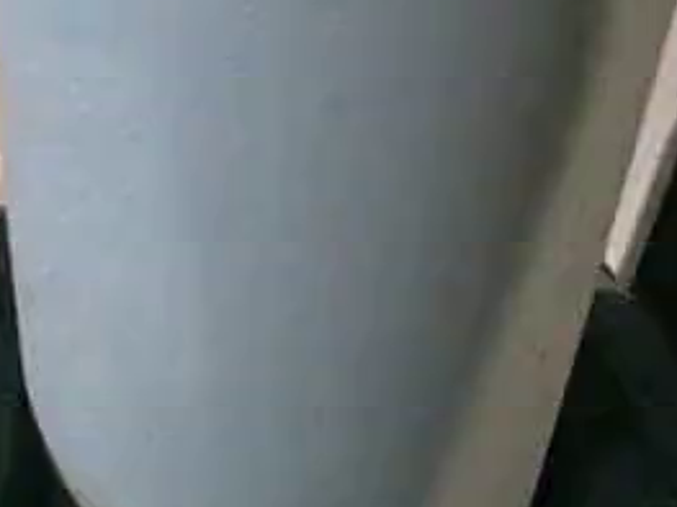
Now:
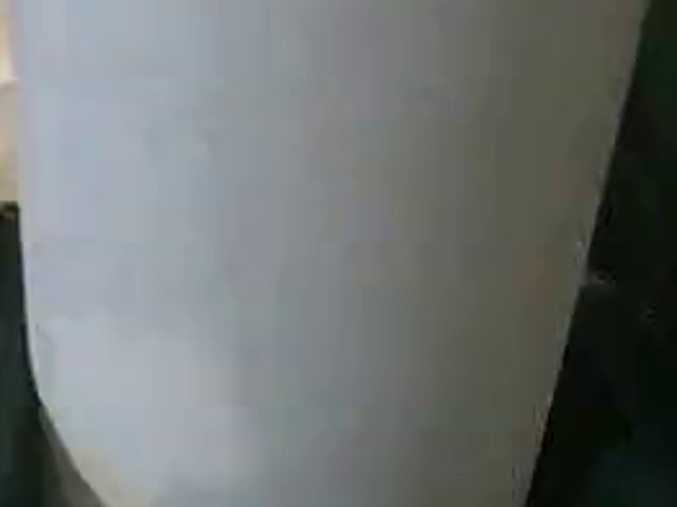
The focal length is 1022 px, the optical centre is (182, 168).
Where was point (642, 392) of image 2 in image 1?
on the gripper
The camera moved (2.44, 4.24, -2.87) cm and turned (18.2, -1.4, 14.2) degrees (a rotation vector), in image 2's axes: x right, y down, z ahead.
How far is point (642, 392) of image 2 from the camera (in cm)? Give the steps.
Match in image 1: it moves with the camera, so can't triangulate
Estimated depth ≈ 6.8 cm
